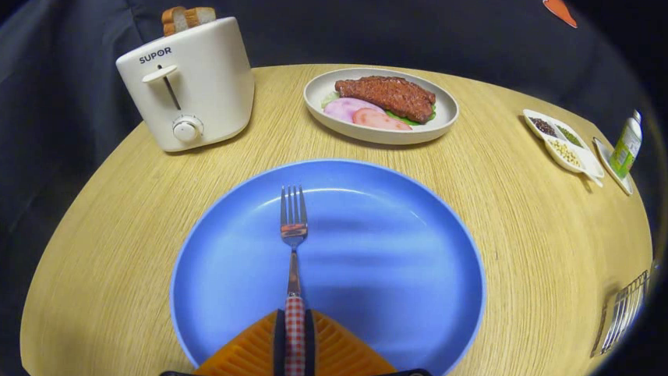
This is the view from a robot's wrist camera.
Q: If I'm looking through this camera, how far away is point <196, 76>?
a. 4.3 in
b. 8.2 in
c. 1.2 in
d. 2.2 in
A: b
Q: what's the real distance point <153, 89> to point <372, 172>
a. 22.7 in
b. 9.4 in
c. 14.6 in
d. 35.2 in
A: b
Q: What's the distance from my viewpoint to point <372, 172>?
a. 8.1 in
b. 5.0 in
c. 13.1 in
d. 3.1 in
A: a
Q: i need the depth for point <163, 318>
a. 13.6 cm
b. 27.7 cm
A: a
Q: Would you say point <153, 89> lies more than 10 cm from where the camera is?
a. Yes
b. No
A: a
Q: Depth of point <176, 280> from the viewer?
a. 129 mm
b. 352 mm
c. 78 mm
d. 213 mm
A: a
